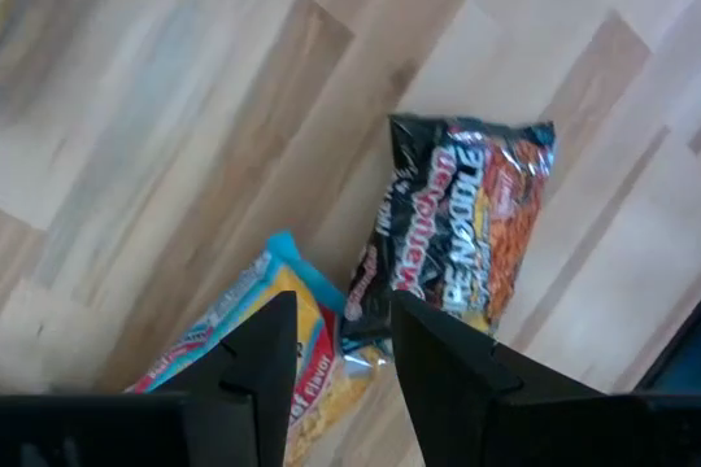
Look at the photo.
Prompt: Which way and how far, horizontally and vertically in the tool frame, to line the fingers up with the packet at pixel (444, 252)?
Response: right by 6.6 centimetres; down by 3.1 centimetres

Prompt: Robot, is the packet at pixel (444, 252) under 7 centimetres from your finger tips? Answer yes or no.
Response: no

